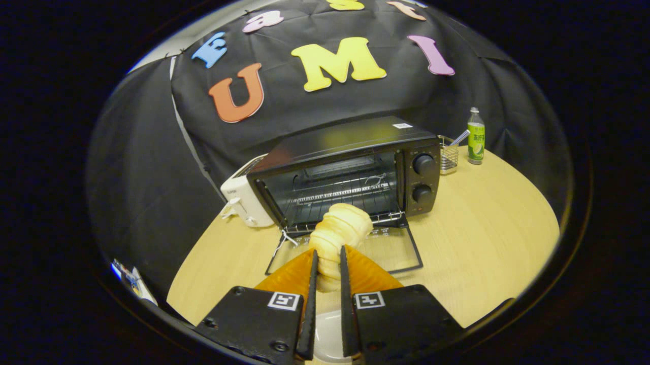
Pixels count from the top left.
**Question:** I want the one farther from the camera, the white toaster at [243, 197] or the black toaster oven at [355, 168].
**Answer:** The black toaster oven.

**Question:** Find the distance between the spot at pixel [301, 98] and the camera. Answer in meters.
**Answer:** 0.564 meters.

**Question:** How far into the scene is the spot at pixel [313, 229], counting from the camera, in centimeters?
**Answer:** 33.2 centimeters.

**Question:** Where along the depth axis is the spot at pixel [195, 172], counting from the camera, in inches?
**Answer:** 26.7 inches.

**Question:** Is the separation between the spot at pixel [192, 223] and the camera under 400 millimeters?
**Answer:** No.

